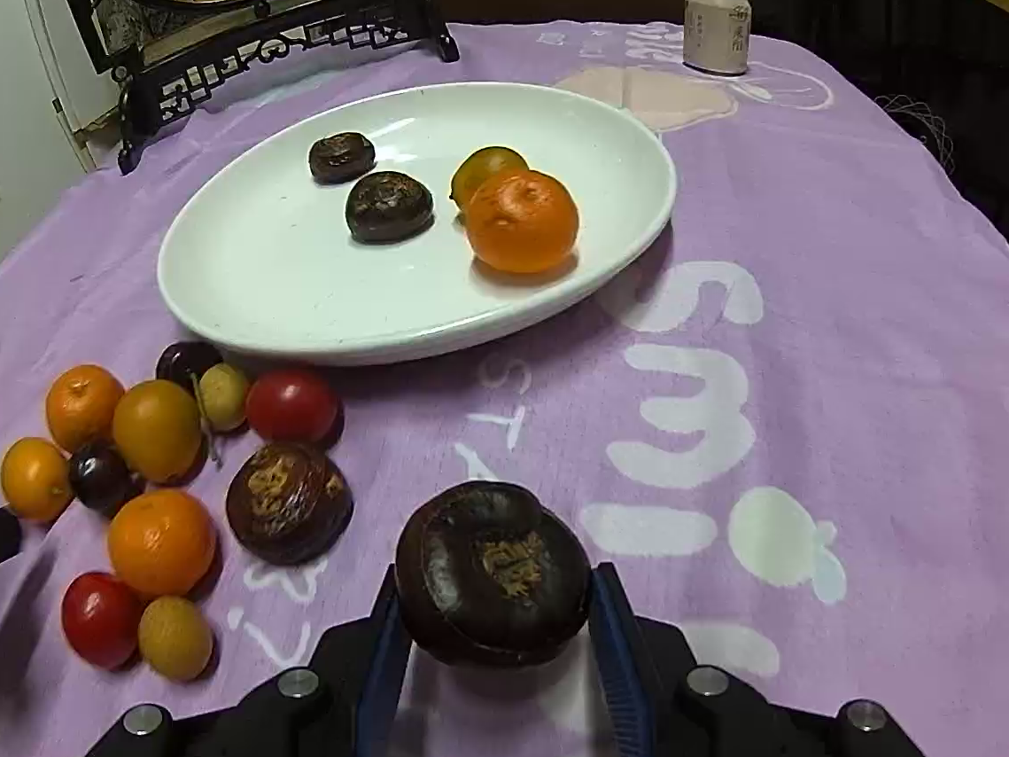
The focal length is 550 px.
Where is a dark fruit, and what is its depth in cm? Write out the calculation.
Position in the image: (493, 586)
Edges: (395, 573), (590, 573)
Size in the image = 590 - 395 = 195 px
Real size ~ 3.9 cm
Distance = focal length * real size / size in the image = 550 * 3.9 / 195 = 11.0 cm
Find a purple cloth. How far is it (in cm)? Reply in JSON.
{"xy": [868, 360], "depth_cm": 18.2}
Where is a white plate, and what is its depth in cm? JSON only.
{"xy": [248, 280], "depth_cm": 23.7}
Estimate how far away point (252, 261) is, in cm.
24.8
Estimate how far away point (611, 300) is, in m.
0.215
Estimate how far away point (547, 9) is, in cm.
89.6
